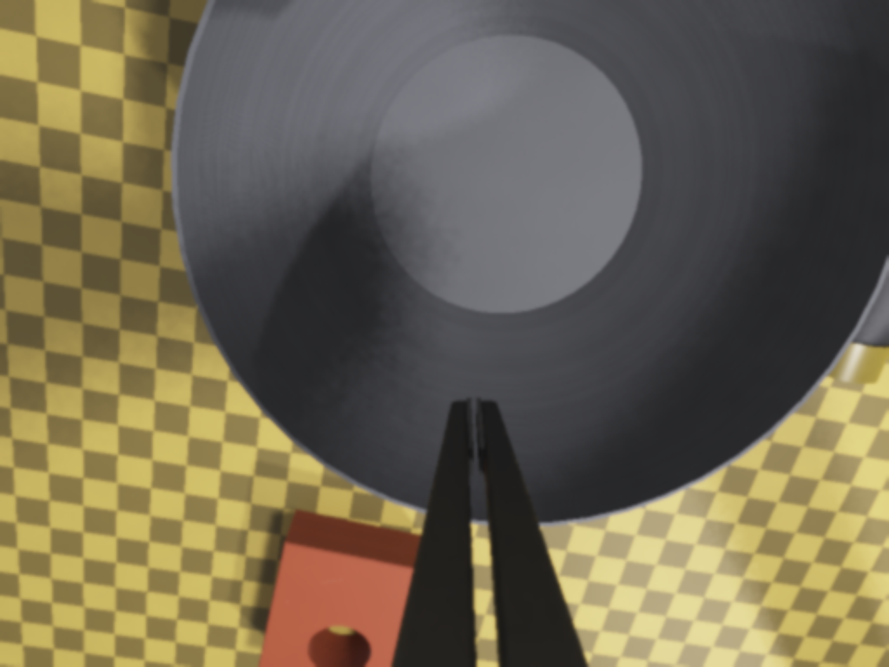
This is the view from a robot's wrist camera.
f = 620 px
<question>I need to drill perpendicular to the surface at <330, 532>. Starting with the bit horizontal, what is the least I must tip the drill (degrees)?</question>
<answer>0</answer>
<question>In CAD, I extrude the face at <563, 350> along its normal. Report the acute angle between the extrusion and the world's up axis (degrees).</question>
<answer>53</answer>
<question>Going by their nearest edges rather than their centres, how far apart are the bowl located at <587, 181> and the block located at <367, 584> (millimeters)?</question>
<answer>80</answer>
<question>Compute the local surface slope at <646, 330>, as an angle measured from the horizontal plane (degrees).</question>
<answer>57</answer>
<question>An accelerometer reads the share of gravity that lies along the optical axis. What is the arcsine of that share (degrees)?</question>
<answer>70</answer>
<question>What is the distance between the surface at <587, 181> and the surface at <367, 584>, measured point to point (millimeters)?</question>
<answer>176</answer>
